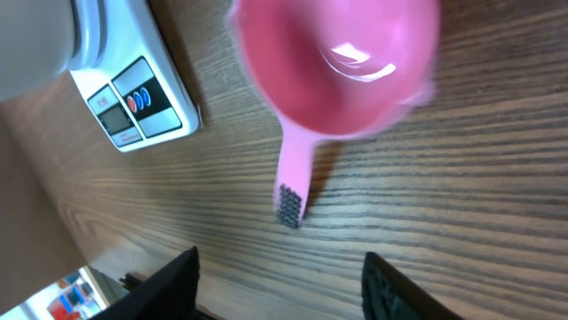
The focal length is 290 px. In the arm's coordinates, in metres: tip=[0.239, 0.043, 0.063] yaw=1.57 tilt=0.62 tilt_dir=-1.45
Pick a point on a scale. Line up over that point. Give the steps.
Scale: at (125, 76)
Spot straight below the gripper: (367, 168)
Gap right in the picture ≈ -0.190 m
Gap up in the picture ≈ 0.027 m
Picture right, in the arm's axes = (cos(yaw), sin(yaw)) = (cos(1.57), sin(1.57)) = (0.001, 1.000)
Picture up, in the arm's axes = (-sin(yaw), cos(yaw)) = (-1.000, 0.001)
Move = gap right * picture right + gap up * picture up = -0.190 * (0.001, 1.000) + 0.027 * (-1.000, 0.001) = (-0.027, -0.190) m
Goal = tip + move = (0.239, 0.043) + (-0.027, -0.190) = (0.212, -0.147) m
Length of the move = sqrt((-0.027)^2 + (-0.190)^2) = 0.192 m
Lined up before the move (within 0.02 m)? 0.192 >= 0.02, so no
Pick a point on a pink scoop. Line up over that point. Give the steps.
Pink scoop: at (338, 53)
Spot straight below the gripper: (367, 168)
Gap right in the picture ≈ -0.017 m
Gap up in the picture ≈ 0.056 m
Picture right, in the arm's axes = (cos(yaw), sin(yaw)) = (cos(1.57), sin(1.57)) = (0.001, 1.000)
Picture up, in the arm's axes = (-sin(yaw), cos(yaw)) = (-1.000, 0.001)
Move = gap right * picture right + gap up * picture up = -0.017 * (0.001, 1.000) + 0.056 * (-1.000, 0.001) = (-0.056, -0.017) m
Goal = tip + move = (0.239, 0.043) + (-0.056, -0.017) = (0.183, 0.026) m
Length of the move = sqrt((-0.056)^2 + (-0.017)^2) = 0.059 m
Lined up before the move (within 0.02 m)? 0.059 >= 0.02, so no
